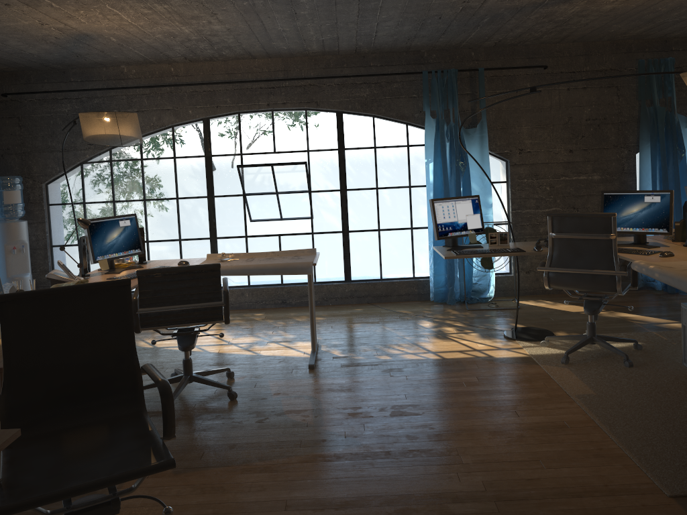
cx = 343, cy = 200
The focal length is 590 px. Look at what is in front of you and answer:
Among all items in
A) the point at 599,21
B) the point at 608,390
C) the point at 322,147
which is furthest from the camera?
the point at 322,147

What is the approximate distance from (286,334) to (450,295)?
1.69 meters

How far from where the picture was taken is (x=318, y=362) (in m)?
4.26

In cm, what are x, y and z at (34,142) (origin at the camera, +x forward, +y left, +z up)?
(596, 311, 58)

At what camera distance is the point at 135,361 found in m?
2.27

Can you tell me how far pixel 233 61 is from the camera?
5906mm

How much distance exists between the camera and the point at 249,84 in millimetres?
5918

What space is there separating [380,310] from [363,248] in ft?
37.7

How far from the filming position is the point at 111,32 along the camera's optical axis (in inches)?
179

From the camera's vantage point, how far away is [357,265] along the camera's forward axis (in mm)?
16985

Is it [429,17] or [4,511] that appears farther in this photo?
[429,17]

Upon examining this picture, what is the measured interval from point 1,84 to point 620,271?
5852mm

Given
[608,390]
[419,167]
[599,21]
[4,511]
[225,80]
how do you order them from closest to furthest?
[4,511], [608,390], [599,21], [225,80], [419,167]

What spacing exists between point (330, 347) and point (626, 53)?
4112 millimetres

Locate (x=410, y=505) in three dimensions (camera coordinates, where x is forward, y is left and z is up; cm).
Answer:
(242, -27, -125)

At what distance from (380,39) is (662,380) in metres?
3.45

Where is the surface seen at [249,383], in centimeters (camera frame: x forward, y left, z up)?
(391, 62, -121)

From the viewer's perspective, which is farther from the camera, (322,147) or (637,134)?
(322,147)

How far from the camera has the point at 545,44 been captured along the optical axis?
5883 mm

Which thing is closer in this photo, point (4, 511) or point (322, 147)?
point (4, 511)

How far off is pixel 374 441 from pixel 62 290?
171 cm

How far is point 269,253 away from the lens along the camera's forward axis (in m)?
4.58

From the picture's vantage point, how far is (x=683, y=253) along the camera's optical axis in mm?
3783
